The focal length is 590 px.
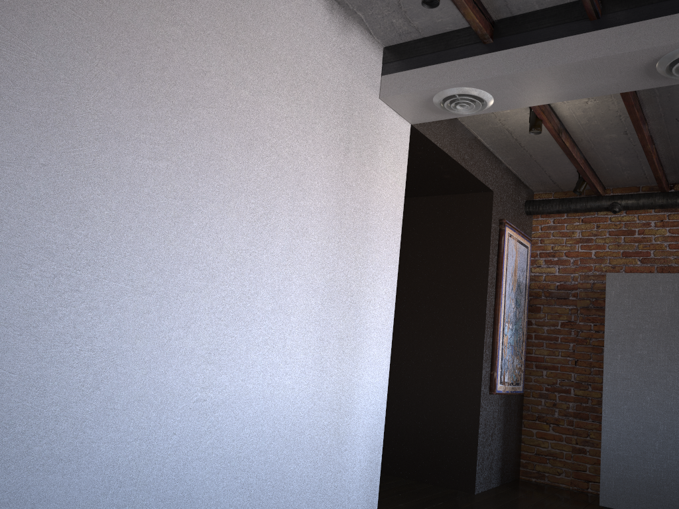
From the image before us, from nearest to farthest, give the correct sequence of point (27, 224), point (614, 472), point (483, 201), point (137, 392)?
point (27, 224)
point (137, 392)
point (614, 472)
point (483, 201)

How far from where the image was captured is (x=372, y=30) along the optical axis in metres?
3.25

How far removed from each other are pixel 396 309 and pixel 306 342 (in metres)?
2.51

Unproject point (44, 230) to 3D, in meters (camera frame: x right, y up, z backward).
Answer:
(-0.88, 0.08, -1.75)

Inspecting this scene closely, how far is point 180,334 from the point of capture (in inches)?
85.3

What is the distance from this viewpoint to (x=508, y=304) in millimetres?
5024

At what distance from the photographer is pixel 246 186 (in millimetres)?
2459

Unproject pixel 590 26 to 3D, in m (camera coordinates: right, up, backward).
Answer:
(1.17, 1.09, -2.75)

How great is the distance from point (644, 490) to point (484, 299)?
178 centimetres

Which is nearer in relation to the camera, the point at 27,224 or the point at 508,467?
the point at 27,224

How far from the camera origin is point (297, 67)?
2.75 m

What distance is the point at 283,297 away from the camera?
2.65m

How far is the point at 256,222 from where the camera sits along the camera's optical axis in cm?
251

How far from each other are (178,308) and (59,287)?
47 cm

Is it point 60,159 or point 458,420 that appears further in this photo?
point 458,420

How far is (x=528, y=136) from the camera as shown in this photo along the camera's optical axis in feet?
14.7

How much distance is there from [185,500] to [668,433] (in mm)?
3601

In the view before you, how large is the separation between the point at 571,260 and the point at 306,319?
361 centimetres

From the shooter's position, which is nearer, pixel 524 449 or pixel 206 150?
pixel 206 150

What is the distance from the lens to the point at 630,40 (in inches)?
104

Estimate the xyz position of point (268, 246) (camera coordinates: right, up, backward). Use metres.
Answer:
(-0.31, 0.05, -2.57)

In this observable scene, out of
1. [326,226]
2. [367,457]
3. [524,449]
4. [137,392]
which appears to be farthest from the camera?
[524,449]

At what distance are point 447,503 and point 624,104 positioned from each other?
2947 mm
